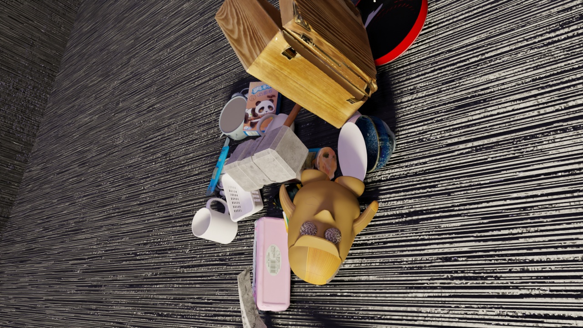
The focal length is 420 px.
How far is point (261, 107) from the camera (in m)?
1.103
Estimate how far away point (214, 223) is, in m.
1.033
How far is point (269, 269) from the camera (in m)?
0.885
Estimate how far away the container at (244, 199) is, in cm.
105.0
